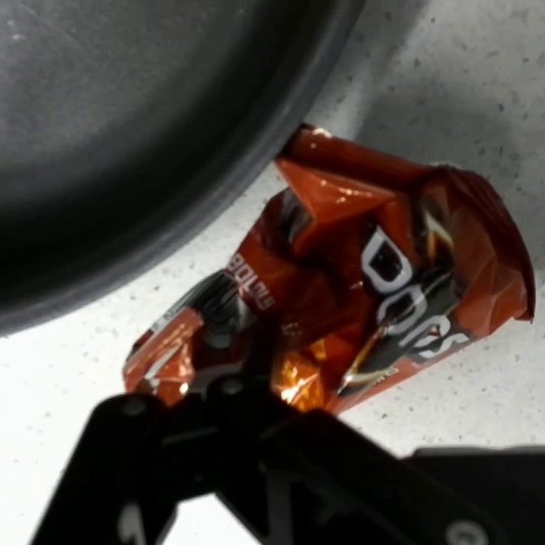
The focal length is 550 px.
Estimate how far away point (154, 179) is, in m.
0.166
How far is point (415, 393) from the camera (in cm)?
23.2
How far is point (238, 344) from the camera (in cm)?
15.1
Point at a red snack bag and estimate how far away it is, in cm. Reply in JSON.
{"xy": [378, 267], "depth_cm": 14.7}
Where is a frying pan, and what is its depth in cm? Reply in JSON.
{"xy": [66, 123], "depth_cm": 17.1}
